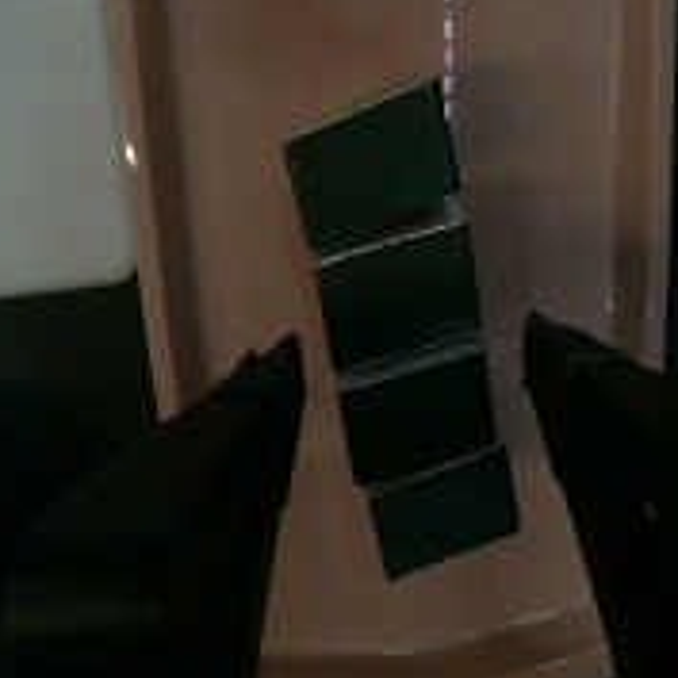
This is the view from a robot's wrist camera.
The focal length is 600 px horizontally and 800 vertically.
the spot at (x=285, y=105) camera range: 18 cm
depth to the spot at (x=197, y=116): 18 cm
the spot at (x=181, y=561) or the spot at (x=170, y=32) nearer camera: The spot at (x=181, y=561)
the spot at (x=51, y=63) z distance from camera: 18 cm
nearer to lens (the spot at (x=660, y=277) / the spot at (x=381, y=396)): The spot at (x=381, y=396)
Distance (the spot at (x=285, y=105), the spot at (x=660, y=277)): 13 cm
